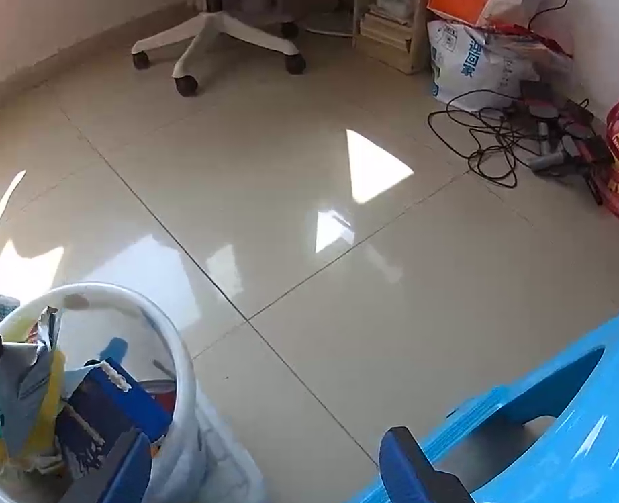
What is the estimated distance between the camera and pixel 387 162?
88.5cm

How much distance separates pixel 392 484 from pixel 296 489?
1.463ft

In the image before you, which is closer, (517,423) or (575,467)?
(575,467)

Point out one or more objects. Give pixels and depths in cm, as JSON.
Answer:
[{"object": "bin", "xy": [176, 354], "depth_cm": 25.8}]

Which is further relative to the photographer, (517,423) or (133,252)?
(133,252)

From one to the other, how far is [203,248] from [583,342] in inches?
23.74

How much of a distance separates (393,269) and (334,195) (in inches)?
7.98

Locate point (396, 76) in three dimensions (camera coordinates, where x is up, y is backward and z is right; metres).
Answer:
(0.542, -1.171, 0.271)

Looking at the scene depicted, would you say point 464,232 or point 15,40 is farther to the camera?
point 15,40

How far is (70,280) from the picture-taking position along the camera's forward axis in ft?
2.199

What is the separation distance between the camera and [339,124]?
0.976 m

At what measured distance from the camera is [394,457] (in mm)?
98

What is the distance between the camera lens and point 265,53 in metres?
1.251

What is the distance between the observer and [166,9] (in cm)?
143.6

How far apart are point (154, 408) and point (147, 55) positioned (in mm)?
1391

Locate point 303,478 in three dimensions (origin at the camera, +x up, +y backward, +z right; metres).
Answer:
(-0.291, -0.478, -0.003)

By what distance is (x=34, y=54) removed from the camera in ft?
3.878

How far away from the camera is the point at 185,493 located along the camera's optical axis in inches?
12.73
